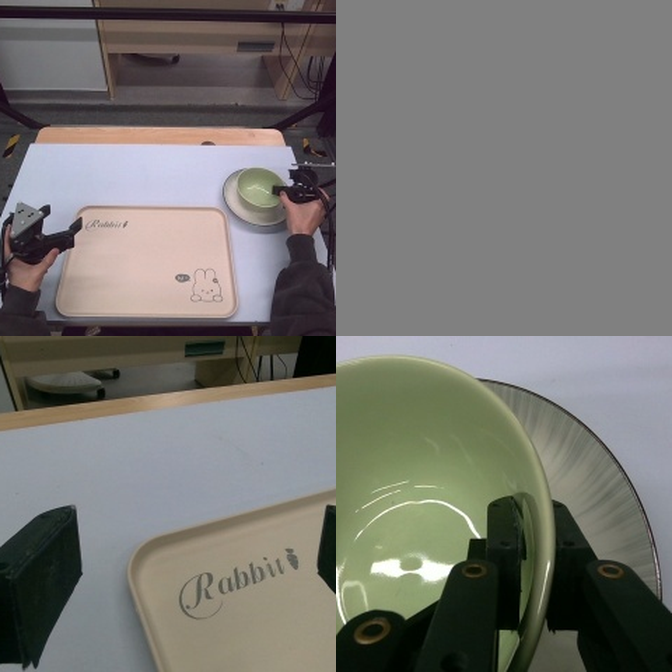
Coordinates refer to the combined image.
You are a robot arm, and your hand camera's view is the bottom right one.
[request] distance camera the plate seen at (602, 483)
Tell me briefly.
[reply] 11.5 cm.
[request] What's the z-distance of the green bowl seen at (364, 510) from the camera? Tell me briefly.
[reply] Approximately 12.6 cm.
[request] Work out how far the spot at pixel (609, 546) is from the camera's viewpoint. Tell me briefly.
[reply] It's roughly 11.3 cm from the lens.
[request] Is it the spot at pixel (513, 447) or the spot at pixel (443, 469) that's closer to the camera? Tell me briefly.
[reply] Closer: the spot at pixel (513, 447)
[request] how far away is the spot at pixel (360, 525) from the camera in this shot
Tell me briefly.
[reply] 12.6 cm from the camera.
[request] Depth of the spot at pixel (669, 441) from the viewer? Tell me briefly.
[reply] About 14.2 cm.
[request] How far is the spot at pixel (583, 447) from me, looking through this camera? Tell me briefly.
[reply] 11.9 cm.
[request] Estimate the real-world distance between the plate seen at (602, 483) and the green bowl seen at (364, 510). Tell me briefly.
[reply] My estimate is 9.7 cm.
